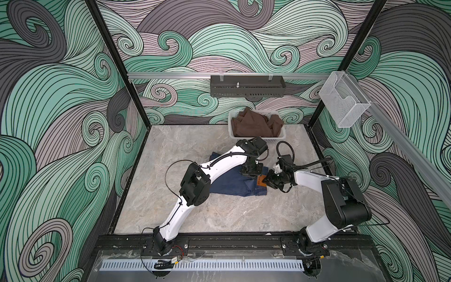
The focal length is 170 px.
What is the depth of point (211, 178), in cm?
54.9
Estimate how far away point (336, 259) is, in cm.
72.0
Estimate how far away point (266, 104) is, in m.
1.175
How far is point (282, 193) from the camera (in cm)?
91.7
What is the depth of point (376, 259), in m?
0.722
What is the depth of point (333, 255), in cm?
72.8
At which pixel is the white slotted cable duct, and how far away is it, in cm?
(281, 265), 71.1 cm
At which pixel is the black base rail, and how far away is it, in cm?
(192, 245), 75.9 cm
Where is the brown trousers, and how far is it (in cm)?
(248, 123), 113.5 cm
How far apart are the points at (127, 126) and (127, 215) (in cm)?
49.9
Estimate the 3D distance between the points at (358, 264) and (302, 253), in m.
0.228
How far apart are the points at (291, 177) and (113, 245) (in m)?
0.832
